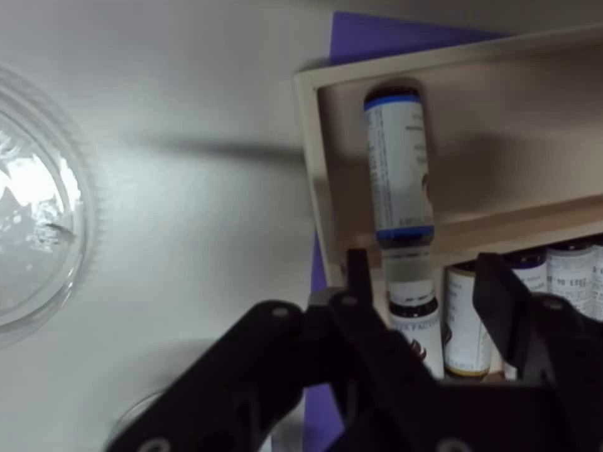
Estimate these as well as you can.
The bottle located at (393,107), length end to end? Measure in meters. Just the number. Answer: 0.069
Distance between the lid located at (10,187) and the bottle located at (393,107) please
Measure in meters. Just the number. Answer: 0.163
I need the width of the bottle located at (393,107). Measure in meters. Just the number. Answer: 0.025
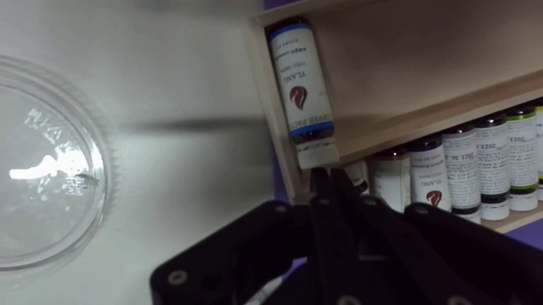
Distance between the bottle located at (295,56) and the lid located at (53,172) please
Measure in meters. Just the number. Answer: 0.151
